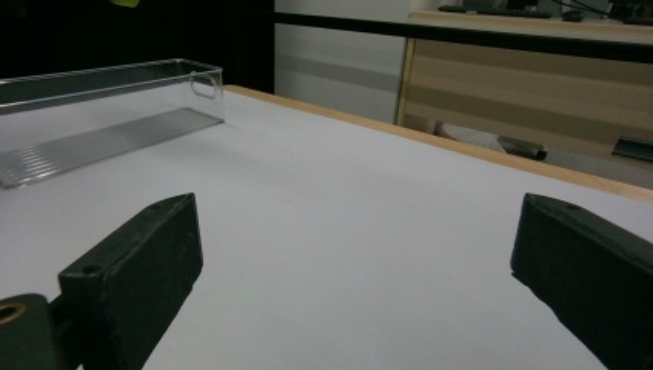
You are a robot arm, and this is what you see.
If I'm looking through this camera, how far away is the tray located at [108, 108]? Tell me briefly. Roughly 34.8cm from the viewpoint.
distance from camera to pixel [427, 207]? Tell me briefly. 30.5cm, roughly.
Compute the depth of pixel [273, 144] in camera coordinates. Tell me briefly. About 41.6cm.
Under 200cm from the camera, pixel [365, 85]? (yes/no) yes
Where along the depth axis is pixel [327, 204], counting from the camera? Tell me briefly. It's roughly 30.3cm from the lens.
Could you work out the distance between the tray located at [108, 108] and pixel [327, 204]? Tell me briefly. Looks like 25.3cm.
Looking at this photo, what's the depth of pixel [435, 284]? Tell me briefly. About 22.3cm.
